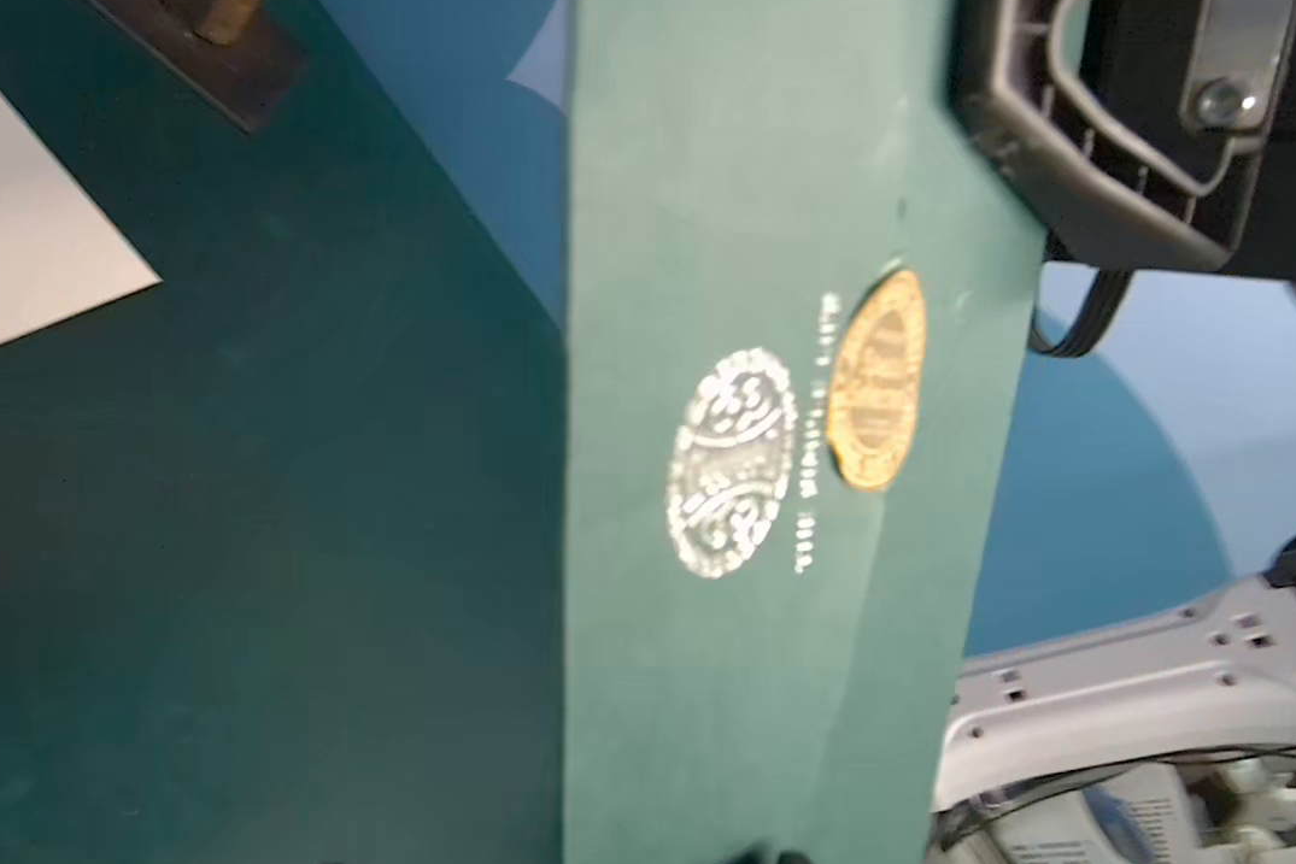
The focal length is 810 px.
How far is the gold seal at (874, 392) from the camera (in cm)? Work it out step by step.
True size ≈ 2.4 cm
Endpoints: (864, 488), (888, 277)
Size in pixels = sqrt((888 - 864)^2 + (488 - 277)^2) = 212 px
Depth = focal length * true size / size in pixels = 810 * 2.4 / 212 = 9.2 cm
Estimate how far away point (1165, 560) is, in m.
0.654
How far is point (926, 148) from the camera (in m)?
0.092
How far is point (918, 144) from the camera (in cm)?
9.1
